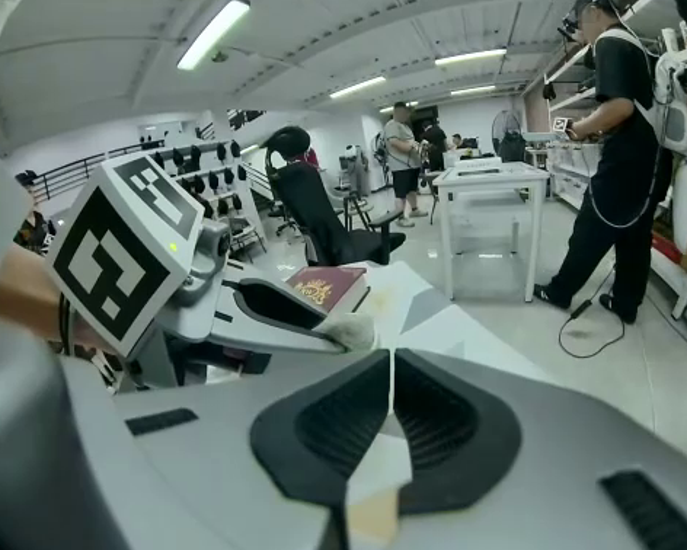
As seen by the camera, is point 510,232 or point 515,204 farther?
point 510,232

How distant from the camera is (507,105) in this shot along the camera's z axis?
3102mm

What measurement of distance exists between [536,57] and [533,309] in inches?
196.61

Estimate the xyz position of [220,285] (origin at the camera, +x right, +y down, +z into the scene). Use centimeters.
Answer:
(-8.3, 0.9, 14.5)

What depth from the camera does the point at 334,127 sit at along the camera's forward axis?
4457mm

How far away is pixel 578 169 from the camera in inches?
54.32

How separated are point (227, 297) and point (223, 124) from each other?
15.672 feet

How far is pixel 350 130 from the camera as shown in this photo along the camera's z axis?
4.33 meters

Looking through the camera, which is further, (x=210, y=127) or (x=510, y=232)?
(x=210, y=127)

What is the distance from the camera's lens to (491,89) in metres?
3.08

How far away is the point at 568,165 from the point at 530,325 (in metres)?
2.44

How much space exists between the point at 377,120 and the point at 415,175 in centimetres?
297.5

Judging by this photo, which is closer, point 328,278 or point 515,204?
point 328,278

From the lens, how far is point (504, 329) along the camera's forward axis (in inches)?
39.24

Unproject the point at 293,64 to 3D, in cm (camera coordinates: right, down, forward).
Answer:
(-95.4, -310.6, 249.8)

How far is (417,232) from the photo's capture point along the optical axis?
8.421 ft

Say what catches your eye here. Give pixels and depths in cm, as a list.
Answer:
- white table [489,184]: 85.6 cm

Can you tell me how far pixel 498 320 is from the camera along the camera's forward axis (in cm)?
106.2
